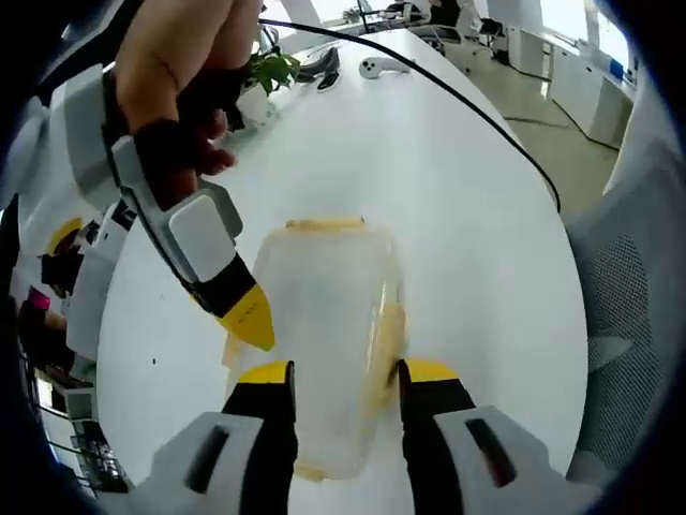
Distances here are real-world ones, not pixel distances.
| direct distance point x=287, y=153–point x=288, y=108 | 23 cm |
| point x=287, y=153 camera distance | 36 cm |
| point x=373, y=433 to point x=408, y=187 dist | 26 cm |
